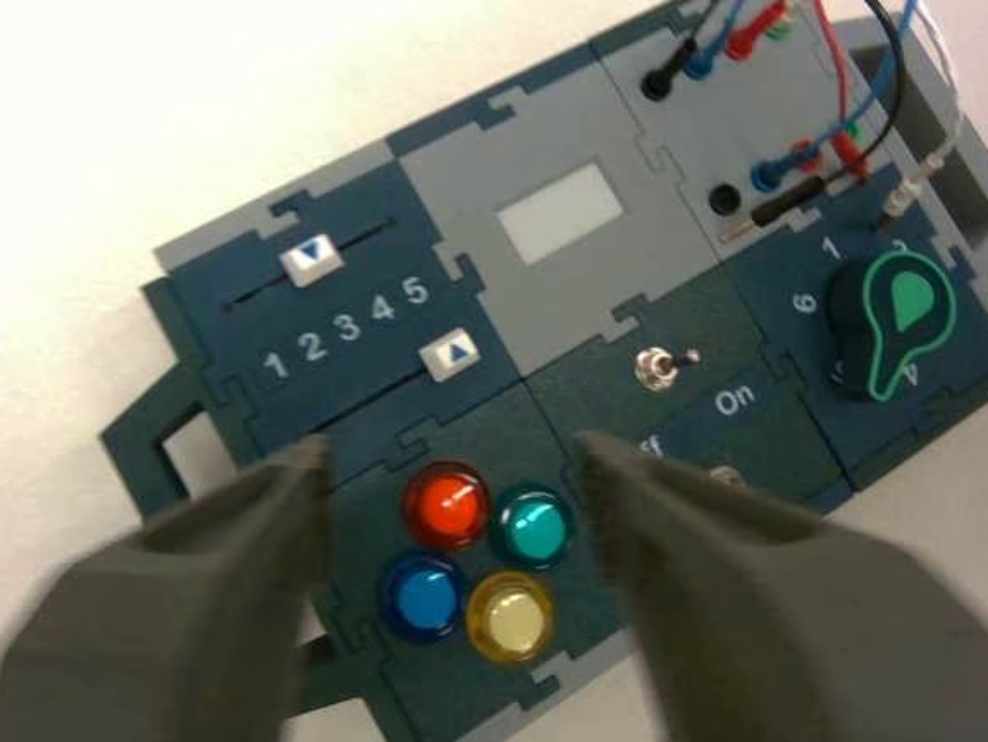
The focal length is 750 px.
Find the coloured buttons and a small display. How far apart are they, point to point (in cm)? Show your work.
Coloured buttons: at (446, 508), depth ≈ 26.7 cm
Small display: at (572, 216), depth ≈ 30.2 cm
Difference in the image plane ≈ 12.2 cm
Depth difference = 30.2 − 26.7 = 3.5 cm
Distance = √(difference in the image plane² + depth difference²) = √(12.2² + 3.5²) = 12.7 cm
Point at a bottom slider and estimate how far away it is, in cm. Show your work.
Location: (453, 355)
Edges: (426, 369), (473, 341)
Size in pixels = √((473 − 426)² + (369 − 341)²) = 55 px
Physical size ≈ 2.0 cm
Distance = focal length × physical size / size in pixels = 750 × 2.0 / 55 = 27.3 cm
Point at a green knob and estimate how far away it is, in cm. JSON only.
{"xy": [899, 322], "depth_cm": 29.2}
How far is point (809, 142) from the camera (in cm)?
30.3
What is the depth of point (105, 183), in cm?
36.3
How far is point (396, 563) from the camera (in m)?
0.27
